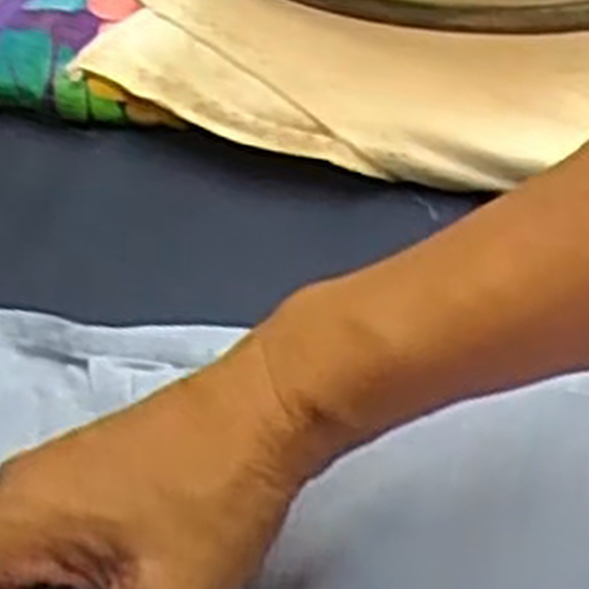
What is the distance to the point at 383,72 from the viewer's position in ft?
1.707

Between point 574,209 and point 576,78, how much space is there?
0.190 metres

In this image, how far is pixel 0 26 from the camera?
54.8 cm

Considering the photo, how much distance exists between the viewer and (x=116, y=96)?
519 mm

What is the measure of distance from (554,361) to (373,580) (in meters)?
0.095

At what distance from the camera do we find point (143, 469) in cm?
34.0

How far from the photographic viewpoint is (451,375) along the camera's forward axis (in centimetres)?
34.1

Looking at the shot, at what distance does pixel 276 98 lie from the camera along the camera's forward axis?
50.8 cm

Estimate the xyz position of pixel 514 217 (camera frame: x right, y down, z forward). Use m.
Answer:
(0.056, -0.020, 0.340)

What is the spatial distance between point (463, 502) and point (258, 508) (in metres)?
0.095

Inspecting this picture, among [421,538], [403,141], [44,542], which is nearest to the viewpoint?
[44,542]

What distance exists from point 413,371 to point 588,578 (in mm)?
106

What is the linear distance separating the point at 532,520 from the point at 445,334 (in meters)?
0.102

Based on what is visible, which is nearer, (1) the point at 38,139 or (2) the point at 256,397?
(2) the point at 256,397

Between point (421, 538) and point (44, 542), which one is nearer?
point (44, 542)

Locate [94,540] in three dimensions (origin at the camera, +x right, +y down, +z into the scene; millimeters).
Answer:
(-50, 61, 337)

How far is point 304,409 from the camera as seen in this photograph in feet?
1.117

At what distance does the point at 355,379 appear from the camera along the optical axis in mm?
338

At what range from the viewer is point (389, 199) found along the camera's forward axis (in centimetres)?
49.8

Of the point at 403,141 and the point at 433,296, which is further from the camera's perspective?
the point at 403,141

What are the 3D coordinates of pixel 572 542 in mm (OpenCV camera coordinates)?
(83, 74, 406)

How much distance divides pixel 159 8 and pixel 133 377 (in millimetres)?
179

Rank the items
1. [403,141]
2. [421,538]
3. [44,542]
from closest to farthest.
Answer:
[44,542]
[421,538]
[403,141]
